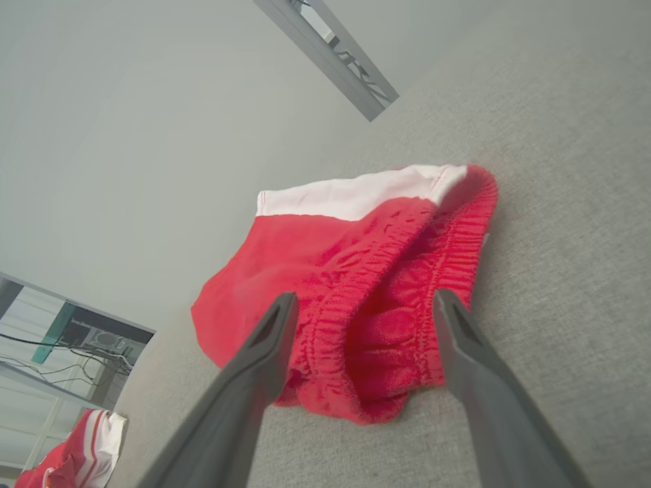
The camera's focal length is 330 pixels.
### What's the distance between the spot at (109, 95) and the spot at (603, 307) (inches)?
29.3 in

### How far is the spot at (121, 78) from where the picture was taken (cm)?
60.3 cm

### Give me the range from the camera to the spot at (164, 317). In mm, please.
1050 mm

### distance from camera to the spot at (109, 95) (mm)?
622 mm

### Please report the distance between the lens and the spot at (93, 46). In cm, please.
57.3 cm

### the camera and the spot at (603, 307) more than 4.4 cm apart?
yes

